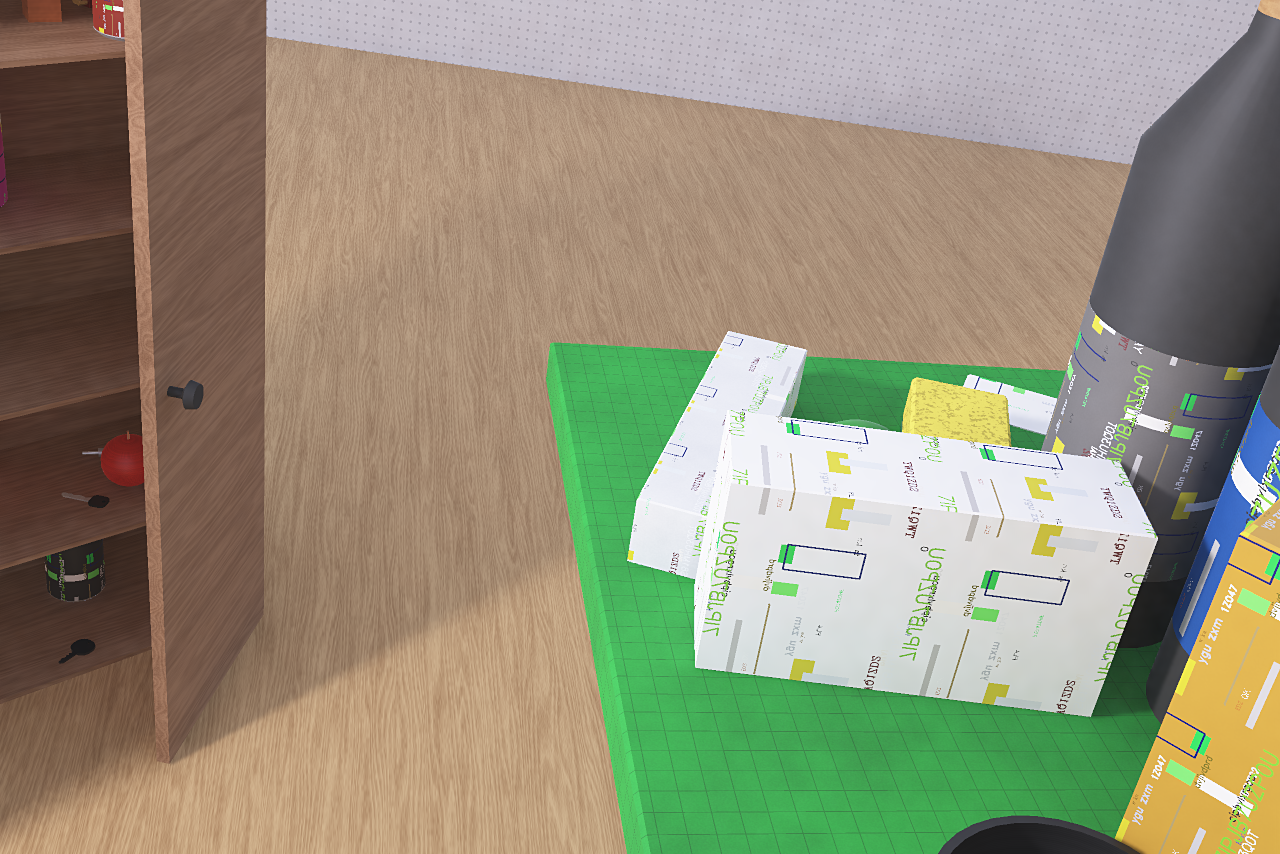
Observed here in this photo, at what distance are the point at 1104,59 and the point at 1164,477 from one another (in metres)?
3.345

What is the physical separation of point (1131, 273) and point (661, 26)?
3.253 m

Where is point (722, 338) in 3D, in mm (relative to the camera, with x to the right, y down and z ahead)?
(148, -159, 2601)

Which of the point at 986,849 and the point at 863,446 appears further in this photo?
the point at 863,446

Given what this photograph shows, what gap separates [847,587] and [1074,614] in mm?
99

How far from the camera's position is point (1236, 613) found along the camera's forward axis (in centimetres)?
39.1

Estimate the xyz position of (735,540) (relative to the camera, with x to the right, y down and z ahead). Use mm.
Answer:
(40, 48, 610)

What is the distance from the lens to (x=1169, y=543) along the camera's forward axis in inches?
26.45

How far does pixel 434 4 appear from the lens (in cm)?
373.7

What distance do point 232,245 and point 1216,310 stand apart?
1.047 metres

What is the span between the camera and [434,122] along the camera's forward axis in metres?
3.395

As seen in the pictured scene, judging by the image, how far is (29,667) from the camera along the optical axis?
1623mm

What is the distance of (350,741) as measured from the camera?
1598 millimetres

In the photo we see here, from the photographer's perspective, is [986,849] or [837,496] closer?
[986,849]

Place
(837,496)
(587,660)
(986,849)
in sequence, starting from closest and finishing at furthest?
(986,849)
(837,496)
(587,660)

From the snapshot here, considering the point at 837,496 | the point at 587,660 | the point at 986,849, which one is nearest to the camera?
the point at 986,849

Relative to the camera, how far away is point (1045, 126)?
3805 mm

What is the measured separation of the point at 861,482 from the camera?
609 millimetres

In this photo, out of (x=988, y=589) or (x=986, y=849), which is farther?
(x=988, y=589)

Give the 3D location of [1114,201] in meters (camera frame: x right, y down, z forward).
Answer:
(1.168, -0.555, 3.559)

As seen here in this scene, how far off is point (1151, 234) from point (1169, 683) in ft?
0.658

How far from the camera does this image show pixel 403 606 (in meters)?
1.815

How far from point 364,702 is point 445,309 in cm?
104.0
